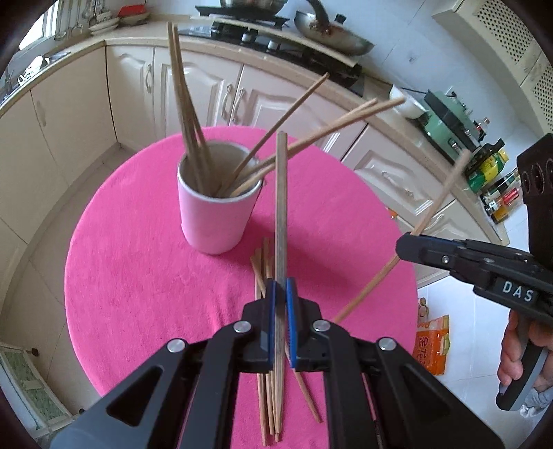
Looking at this photo, what's the depth of the point at (197, 173)? Roughly is fine.

approximately 19cm

i need the depth for the point at (142, 76)
Roughly is fine.

approximately 57cm

Which has the lower depth value, the point at (292, 266) or the point at (381, 153)?

the point at (292, 266)

The point at (163, 196) or the point at (381, 254): which one is nearer the camera?

the point at (163, 196)

Please report the distance between the lens and the point at (238, 80). Roughly is fine.

approximately 53cm

